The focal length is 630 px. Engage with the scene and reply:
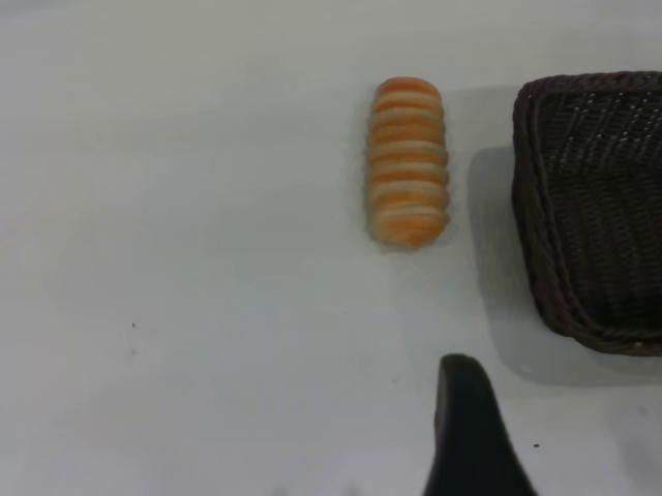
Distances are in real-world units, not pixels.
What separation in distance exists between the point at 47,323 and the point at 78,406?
0.220 ft

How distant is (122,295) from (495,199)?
30.6 centimetres

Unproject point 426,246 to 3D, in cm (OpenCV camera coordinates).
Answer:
(7.1, -0.7, 50.6)

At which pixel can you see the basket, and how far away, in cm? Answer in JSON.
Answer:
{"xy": [595, 207], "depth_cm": 51.7}

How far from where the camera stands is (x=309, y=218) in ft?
1.67

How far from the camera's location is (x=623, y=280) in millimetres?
493

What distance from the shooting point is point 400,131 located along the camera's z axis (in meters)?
0.50

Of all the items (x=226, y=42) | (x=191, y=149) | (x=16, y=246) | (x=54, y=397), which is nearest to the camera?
(x=54, y=397)

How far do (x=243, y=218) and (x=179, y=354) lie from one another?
0.12 m

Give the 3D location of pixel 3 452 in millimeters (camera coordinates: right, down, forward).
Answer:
(-225, 133, 431)

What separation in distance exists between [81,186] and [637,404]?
0.46 metres

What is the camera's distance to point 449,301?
1.605 feet

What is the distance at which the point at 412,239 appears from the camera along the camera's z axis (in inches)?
19.00

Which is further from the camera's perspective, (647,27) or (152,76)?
(647,27)

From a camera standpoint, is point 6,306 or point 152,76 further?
point 152,76

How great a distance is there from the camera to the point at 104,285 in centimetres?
47.9

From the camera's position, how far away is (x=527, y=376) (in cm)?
47.0

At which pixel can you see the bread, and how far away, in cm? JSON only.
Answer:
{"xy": [409, 159], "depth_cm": 49.3}

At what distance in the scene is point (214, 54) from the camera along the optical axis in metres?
0.57
